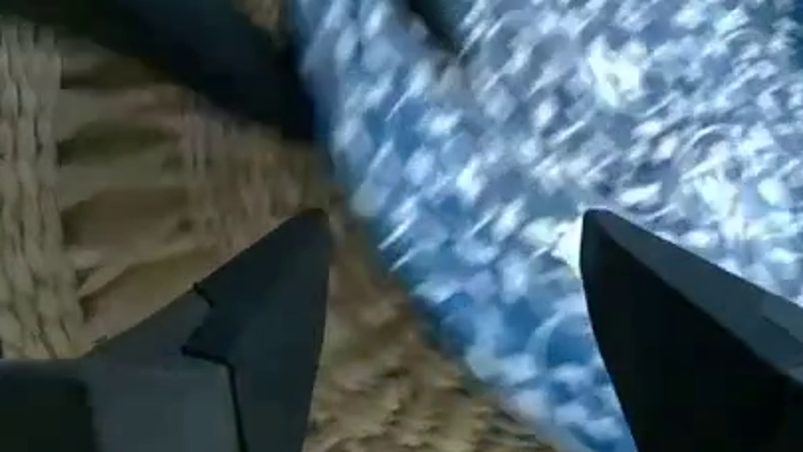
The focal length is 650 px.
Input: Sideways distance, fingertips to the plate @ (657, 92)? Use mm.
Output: 74 right
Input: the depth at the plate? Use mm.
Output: 218
